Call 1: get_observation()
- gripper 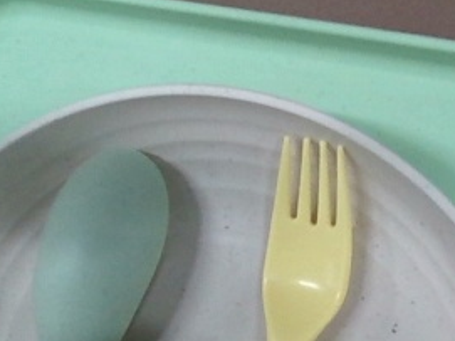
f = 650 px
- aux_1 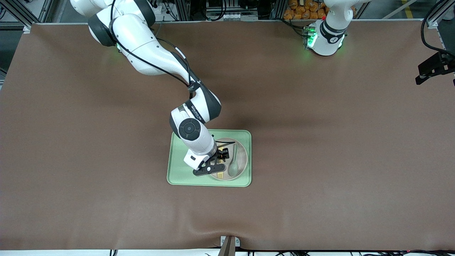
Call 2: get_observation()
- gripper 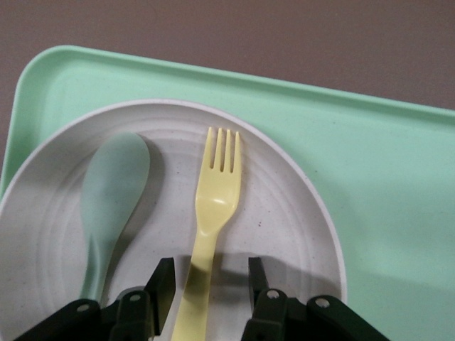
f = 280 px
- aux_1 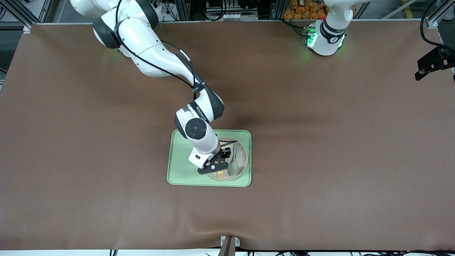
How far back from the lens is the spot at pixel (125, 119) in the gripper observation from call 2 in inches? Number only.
5.9
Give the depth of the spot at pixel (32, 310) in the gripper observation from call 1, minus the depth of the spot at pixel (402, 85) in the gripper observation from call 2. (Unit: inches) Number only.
1.6
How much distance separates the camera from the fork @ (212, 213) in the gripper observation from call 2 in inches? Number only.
6.0
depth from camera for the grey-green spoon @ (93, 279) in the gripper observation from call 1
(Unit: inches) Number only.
7.5
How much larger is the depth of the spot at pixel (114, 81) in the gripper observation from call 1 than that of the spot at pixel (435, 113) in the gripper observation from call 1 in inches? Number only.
1.3
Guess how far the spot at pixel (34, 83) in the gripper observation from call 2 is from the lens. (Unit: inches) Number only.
6.8
